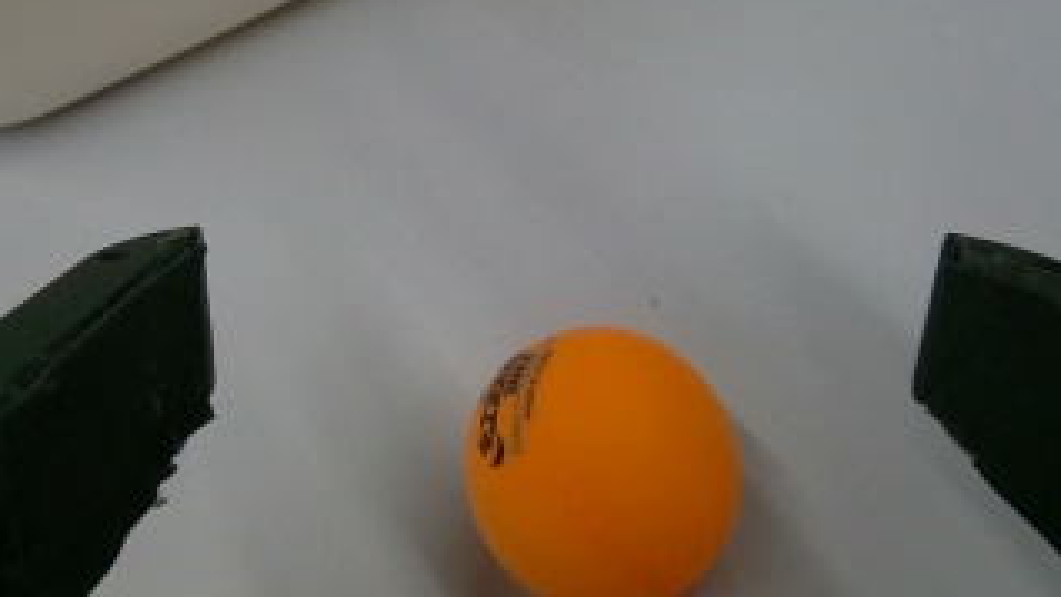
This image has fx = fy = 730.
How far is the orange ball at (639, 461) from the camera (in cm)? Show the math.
Real size ≈ 3.8 cm
Edges: (465, 461), (735, 461)
Size in pixels = 735 - 465 = 270 px
Depth = focal length * real size / size in pixels = 730 * 3.8 / 270 = 10.3 cm
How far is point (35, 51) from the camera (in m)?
0.167
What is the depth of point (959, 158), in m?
0.164
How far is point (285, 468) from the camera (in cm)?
13.2
